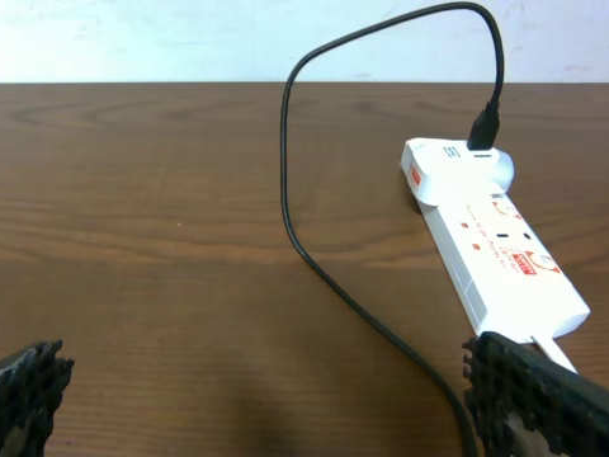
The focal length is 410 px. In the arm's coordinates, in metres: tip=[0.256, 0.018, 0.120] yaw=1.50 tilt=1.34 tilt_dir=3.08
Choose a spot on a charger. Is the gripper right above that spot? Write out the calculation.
Charger: at (522, 302)
Spot straight below the gripper: below the image
Gap right in the image ≈ 0.150 m
Gap up in the image ≈ 0.105 m
Image right, in the arm's axes = (cos(yaw), sin(yaw)) = (cos(1.50), sin(1.50)) = (0.071, 0.997)
Image up, in the arm's axes = (-sin(yaw), cos(yaw)) = (-0.997, 0.071)
Move = gap right · image right + gap up · image up = 0.150 · (0.071, 0.997) + 0.105 · (-0.997, 0.071) = (-0.094, 0.157) m
Target = tip + move = (0.256, 0.018) + (-0.094, 0.157) = (0.162, 0.175) m
Length of the move = √((-0.094)² + 0.157²) = 0.183 m
Lined up (within 0.02 m)? 0.183 ≥ 0.02, so no
